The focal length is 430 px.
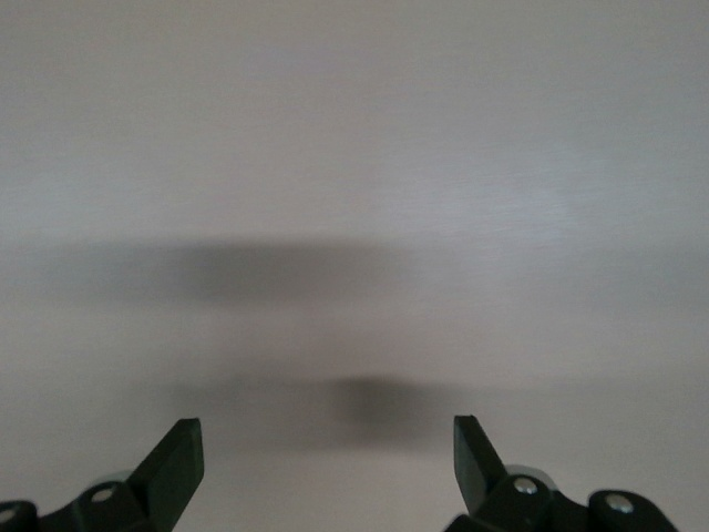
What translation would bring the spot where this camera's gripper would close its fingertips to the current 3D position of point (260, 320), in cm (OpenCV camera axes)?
(-3.7, -3.3, 4.9)

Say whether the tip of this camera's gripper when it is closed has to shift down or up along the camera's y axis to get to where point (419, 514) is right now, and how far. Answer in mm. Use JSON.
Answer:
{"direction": "down", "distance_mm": 65}

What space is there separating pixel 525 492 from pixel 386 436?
12.0 centimetres

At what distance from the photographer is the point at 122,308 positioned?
216mm

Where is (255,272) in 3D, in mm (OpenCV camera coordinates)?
(-50, 2, 211)

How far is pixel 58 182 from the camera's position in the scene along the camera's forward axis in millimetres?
213

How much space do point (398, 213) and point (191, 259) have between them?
0.343ft

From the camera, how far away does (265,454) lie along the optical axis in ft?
0.71

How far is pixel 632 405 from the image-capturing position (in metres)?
0.21

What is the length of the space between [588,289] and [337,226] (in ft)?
0.41

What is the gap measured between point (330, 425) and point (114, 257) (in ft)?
0.45

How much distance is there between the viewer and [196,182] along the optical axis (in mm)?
210

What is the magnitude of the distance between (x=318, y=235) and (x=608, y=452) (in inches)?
7.00

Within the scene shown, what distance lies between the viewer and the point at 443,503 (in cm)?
21.4

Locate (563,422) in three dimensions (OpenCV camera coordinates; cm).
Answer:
(10.1, 7.6, 20.9)

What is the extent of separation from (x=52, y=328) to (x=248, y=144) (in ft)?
0.45

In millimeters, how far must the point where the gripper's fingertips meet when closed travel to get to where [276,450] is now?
69

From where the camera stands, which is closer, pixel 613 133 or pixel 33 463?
pixel 613 133

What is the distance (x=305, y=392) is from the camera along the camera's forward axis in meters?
0.21

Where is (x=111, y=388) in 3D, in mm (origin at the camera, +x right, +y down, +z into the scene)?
(-126, 62, 219)

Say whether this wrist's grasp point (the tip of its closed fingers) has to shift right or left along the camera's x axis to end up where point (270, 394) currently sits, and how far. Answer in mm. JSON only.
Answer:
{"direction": "left", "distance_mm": 32}

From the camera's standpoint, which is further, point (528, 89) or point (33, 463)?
point (33, 463)

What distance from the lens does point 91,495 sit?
0.332 feet

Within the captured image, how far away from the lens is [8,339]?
0.22 metres
